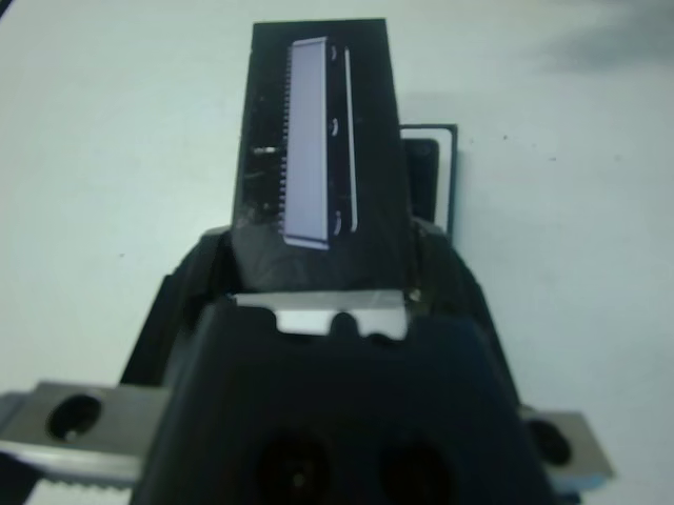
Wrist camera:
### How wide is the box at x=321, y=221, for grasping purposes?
5.6 cm.

